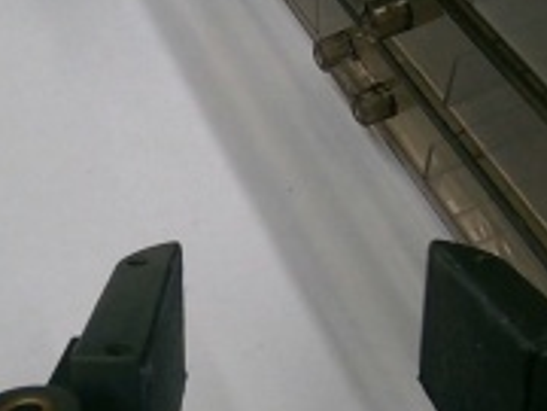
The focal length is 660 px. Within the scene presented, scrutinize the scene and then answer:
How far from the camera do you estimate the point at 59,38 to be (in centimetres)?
25.7

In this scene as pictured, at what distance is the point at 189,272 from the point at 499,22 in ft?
0.362

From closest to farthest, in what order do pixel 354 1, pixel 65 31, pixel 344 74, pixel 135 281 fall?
pixel 135 281, pixel 354 1, pixel 344 74, pixel 65 31

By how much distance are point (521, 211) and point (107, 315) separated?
0.114 metres

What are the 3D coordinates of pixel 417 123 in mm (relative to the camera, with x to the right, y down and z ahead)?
(41, -23, 191)

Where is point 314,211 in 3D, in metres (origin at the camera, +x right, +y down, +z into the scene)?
(0.013, 0.002, 0.209)

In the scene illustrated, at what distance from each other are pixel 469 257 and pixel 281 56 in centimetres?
16.3

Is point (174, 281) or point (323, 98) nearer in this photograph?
point (174, 281)

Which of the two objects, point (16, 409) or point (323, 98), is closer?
point (16, 409)

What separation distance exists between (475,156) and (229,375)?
8.8 centimetres

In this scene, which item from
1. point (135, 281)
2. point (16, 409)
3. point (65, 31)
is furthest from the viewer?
point (65, 31)

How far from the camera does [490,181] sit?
16.8cm

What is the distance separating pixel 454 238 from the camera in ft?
0.656

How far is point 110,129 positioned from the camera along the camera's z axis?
23.2 centimetres

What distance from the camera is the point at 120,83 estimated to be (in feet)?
0.796

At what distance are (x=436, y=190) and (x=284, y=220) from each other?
0.047m

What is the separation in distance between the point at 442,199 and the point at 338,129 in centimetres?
4.6

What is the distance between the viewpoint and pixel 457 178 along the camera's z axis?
18.3cm

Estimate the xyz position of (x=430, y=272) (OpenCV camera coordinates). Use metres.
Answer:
(0.023, 0.010, 0.096)

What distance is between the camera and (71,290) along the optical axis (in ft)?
0.657

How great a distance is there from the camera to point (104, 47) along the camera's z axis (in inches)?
9.95

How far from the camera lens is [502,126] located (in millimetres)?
155

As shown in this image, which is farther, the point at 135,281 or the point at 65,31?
the point at 65,31
